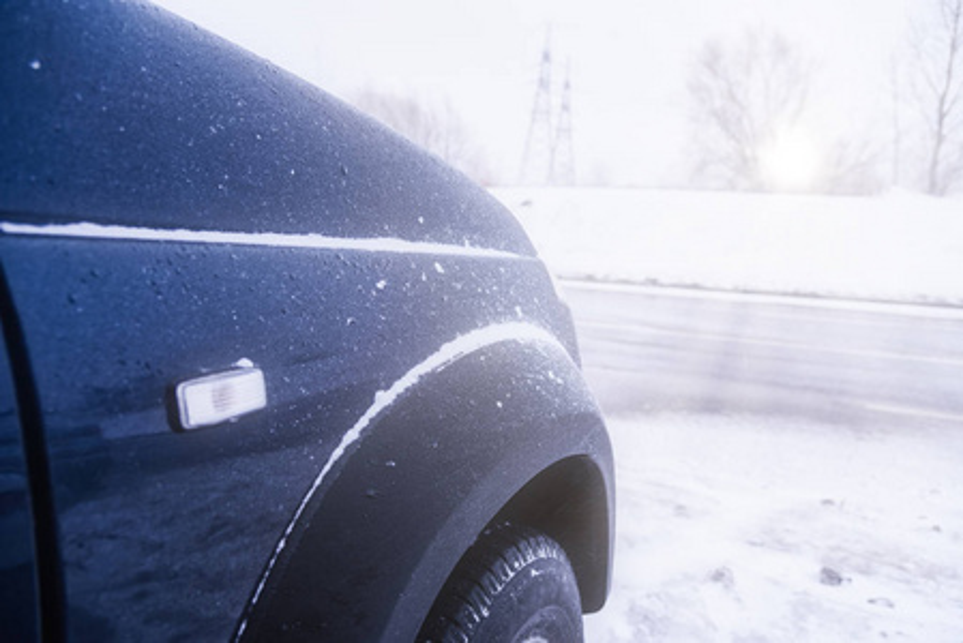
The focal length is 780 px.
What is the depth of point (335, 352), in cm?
69.6
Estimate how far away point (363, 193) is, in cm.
78.2
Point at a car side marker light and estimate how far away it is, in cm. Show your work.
Position in the image: (219, 397)
Opposite edges: (179, 410), (264, 386)
Size in pixels = sqrt((264 - 179)**2 + (410 - 386)**2) = 88 px
True size ~ 7.0 cm
Depth = focal length * true size / size in pixels = 780 * 7.0 / 88 = 62.0 cm
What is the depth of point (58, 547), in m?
0.546
